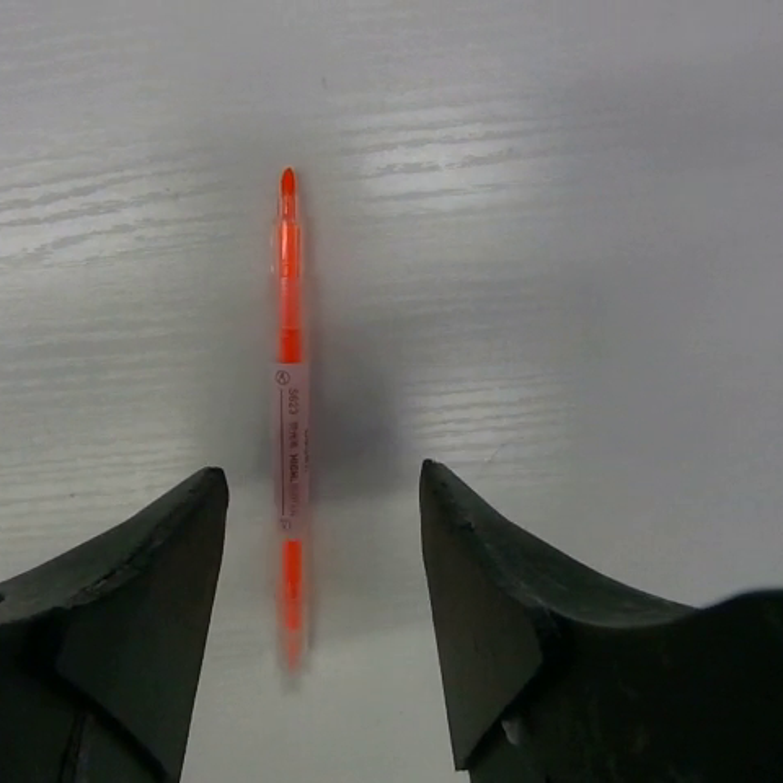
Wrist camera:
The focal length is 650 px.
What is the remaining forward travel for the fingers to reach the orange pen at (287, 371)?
2.8 cm
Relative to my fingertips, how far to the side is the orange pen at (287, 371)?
0.9 cm left
